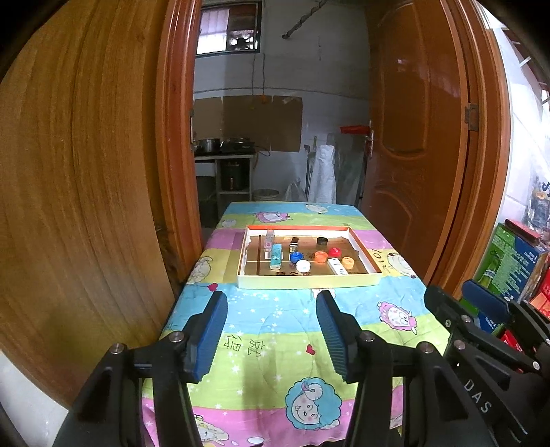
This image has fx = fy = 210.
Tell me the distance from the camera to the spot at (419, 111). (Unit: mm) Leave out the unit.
620

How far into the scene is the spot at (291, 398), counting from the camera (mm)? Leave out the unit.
215

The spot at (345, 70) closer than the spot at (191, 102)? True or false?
false

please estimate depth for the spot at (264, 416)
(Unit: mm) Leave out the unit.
190

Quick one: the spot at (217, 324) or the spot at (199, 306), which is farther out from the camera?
spot at (199, 306)

